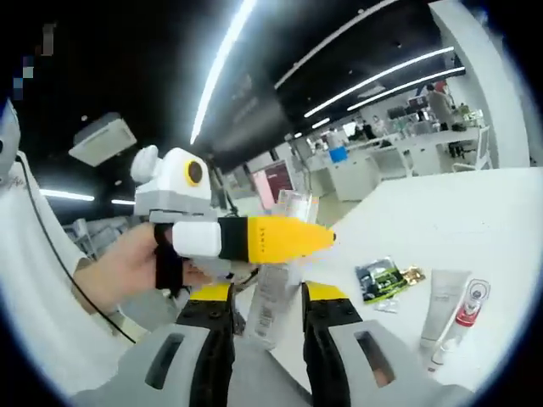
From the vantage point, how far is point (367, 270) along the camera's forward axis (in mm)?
434

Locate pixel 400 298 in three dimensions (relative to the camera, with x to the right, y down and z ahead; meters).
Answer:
(0.303, 0.214, 0.287)

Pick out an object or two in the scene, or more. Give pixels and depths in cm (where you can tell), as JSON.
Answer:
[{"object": "white tube", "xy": [441, 307]}, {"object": "green sachet", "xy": [382, 278], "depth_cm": 37.6}, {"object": "pale tube", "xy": [273, 309]}, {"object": "red-and-white bottle", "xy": [462, 326]}, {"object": "small gold packet", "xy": [413, 274], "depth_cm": 32.1}]

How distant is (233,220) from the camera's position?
10.7cm

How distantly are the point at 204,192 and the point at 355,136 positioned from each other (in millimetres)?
5362

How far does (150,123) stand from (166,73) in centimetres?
106.0

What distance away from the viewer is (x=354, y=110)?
4339 millimetres

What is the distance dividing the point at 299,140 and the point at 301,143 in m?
0.122

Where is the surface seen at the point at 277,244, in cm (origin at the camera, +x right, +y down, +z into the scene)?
(0.5, 2.2, 9.9)

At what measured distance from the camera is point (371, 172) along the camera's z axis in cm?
225.7

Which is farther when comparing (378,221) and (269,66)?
(269,66)

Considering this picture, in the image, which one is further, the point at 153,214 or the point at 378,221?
the point at 378,221

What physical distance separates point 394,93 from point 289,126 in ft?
16.429

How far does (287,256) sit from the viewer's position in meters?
0.099

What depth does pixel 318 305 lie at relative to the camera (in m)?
0.074

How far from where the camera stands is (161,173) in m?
0.143

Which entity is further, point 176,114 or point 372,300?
point 176,114

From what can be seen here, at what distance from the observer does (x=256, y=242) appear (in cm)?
10.0
